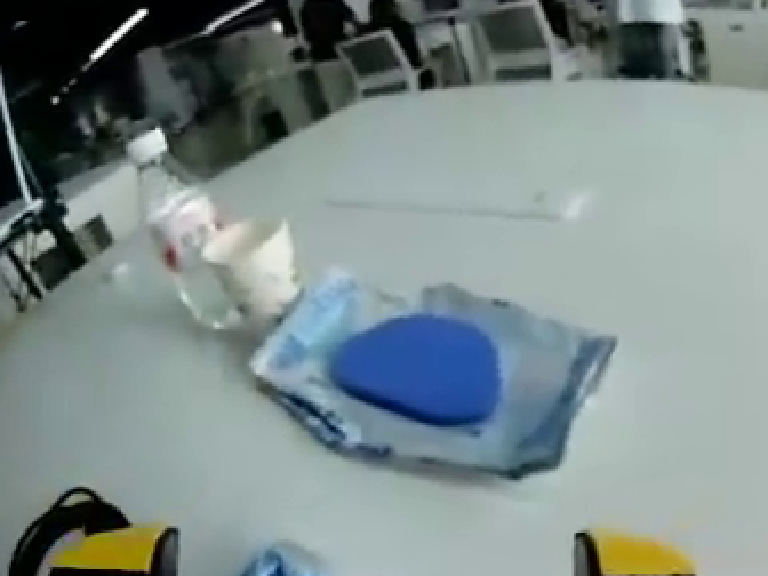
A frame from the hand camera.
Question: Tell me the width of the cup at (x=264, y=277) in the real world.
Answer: That'd be about 5.4 cm.

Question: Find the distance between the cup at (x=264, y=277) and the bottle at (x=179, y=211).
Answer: I'd say 9.6 cm.

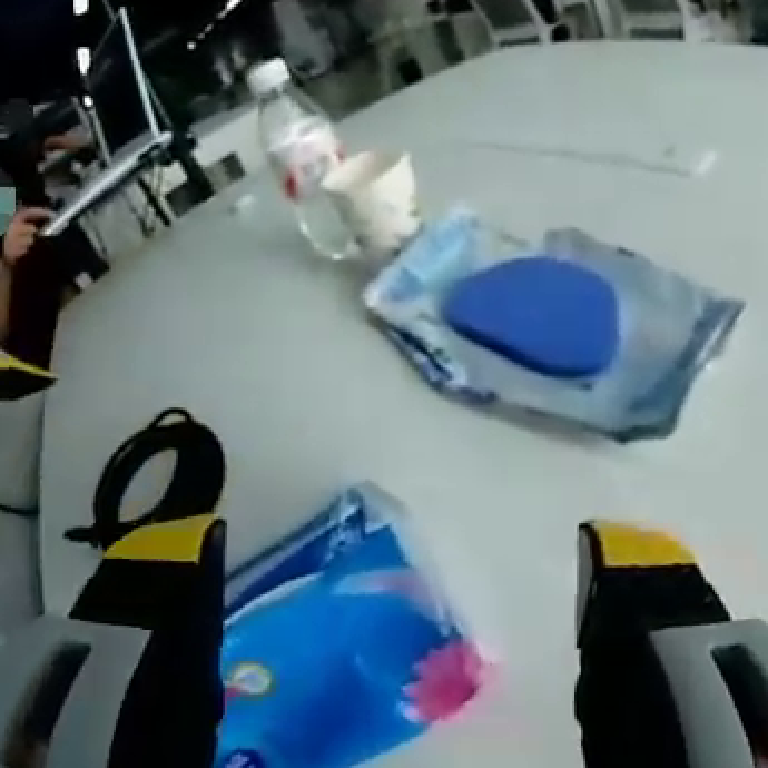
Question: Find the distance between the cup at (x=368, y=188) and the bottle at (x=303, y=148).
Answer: I'd say 8.5 cm.

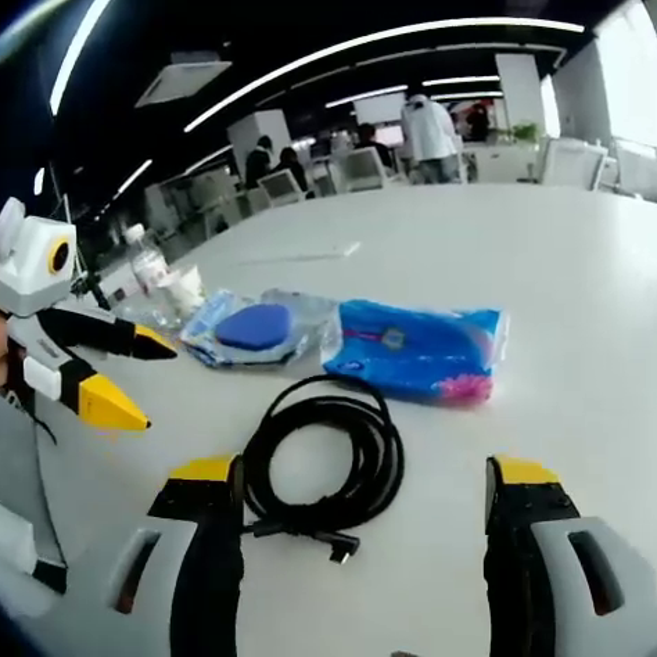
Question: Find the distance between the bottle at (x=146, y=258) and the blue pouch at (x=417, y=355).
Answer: I'd say 41.0 cm.

